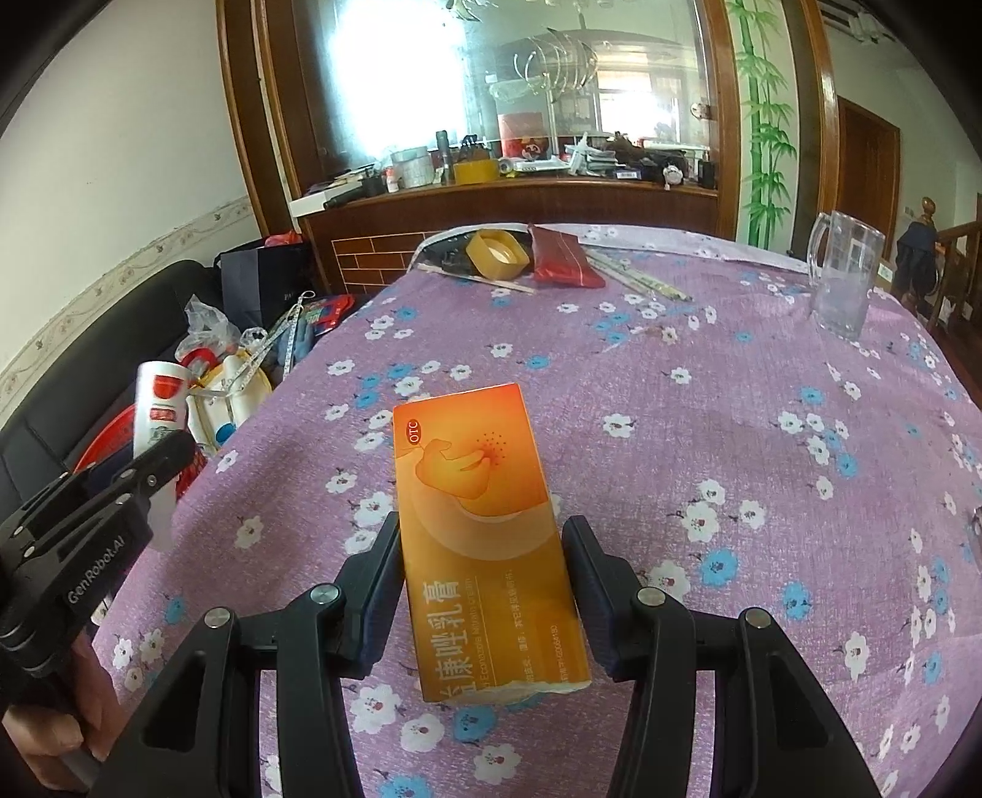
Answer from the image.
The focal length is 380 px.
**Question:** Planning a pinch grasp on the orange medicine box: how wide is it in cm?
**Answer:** 4.4 cm

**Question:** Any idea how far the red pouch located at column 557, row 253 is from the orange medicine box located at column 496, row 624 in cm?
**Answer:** 44.1 cm

